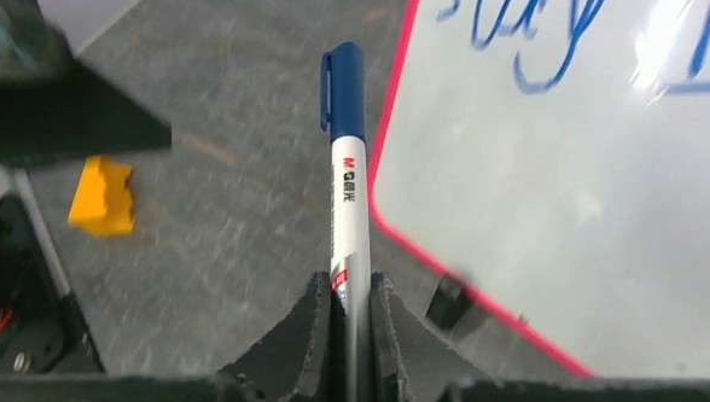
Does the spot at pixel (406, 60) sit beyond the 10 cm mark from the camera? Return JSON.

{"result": true}

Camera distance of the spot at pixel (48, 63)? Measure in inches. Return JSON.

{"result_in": 5.3}

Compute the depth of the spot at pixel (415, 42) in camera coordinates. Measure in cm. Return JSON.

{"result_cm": 27.0}

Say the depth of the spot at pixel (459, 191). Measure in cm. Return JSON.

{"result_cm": 27.0}

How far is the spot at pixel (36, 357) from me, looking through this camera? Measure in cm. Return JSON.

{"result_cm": 38.2}

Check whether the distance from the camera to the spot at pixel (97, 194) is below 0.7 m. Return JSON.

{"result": true}

